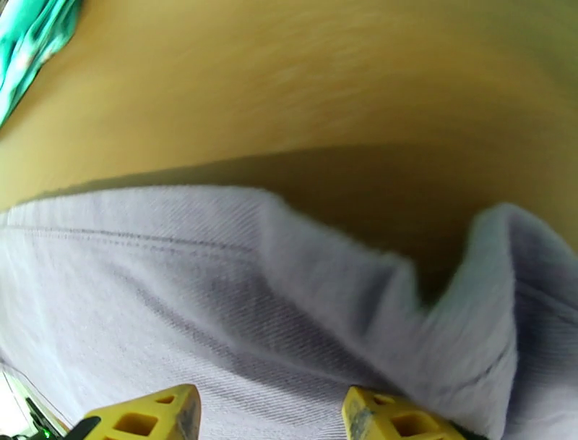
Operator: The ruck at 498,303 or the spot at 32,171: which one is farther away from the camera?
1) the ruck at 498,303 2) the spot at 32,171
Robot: 2
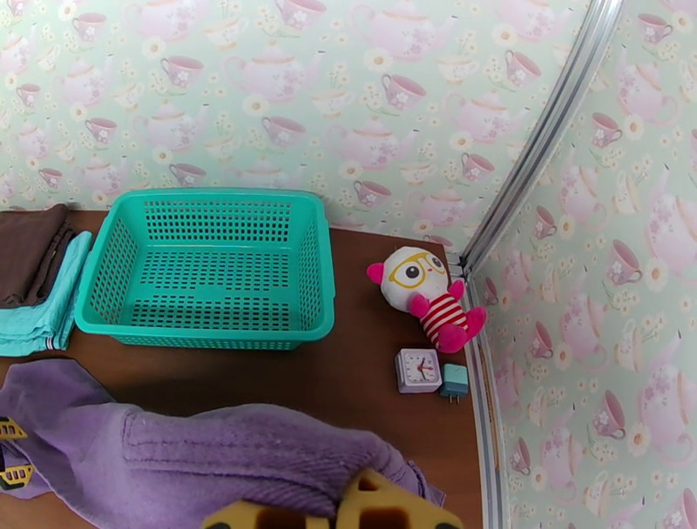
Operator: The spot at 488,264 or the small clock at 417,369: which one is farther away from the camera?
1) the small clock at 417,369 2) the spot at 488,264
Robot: 2
